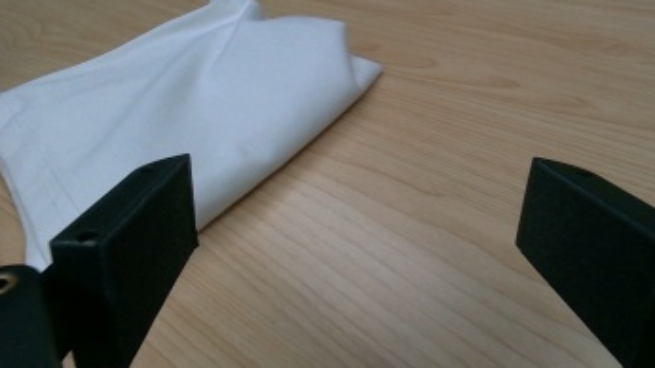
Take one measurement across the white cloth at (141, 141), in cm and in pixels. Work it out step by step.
Physical span: about 18.6 cm
Endpoints: (13, 200), (347, 48)
Span in pixels = sqrt((347 - 13)^2 + (200 - 48)^2) = 367 px
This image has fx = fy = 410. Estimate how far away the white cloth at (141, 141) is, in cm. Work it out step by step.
Depth = focal length * physical span / span in pixels = 410 * 18.6 / 367 = 20.8 cm
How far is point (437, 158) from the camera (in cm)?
20.1
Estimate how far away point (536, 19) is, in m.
0.28
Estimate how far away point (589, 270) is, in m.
0.08
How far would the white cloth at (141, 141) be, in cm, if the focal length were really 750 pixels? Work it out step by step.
Depth = focal length * physical span / span in pixels = 750 * 18.6 / 367 = 38.0 cm
